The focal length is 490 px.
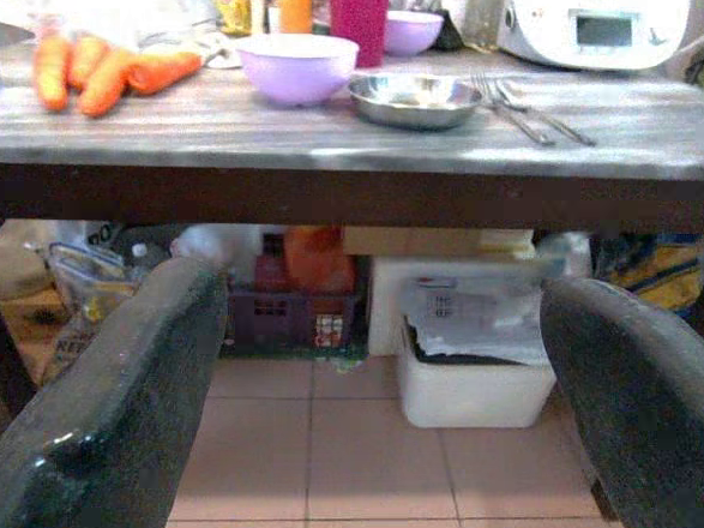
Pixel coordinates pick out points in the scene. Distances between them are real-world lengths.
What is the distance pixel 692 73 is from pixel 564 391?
1.245m

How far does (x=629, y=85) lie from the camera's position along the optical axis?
0.746 metres

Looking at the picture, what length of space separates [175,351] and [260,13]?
35.84 inches

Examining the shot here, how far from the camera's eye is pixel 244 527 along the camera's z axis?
34.72 inches

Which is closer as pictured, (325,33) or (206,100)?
(206,100)

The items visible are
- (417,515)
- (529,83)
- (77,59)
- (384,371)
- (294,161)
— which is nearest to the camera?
(294,161)

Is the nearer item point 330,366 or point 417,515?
point 417,515

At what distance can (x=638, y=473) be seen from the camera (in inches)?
2.81

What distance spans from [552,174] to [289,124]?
0.272 m

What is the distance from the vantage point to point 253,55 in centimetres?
51.0

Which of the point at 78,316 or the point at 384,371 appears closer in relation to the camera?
the point at 78,316

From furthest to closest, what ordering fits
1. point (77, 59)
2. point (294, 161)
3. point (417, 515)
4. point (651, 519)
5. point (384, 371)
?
point (384, 371) > point (417, 515) > point (77, 59) > point (294, 161) > point (651, 519)

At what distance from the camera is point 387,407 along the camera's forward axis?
3.635 ft

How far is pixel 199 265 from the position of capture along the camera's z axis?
0.300ft

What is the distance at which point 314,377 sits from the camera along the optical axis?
1.178 meters

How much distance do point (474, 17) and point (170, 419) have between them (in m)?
1.065

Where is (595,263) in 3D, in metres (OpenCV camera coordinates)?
(0.532, -0.002, 1.047)

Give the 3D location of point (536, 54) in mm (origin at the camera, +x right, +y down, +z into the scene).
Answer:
(305, -345, 784)

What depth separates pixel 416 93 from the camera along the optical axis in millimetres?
577

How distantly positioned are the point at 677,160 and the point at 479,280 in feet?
1.945

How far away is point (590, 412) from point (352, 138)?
42.5 cm

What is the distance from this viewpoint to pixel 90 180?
447mm

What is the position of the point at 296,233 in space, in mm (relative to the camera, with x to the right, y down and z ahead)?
(-122, -69, 1076)
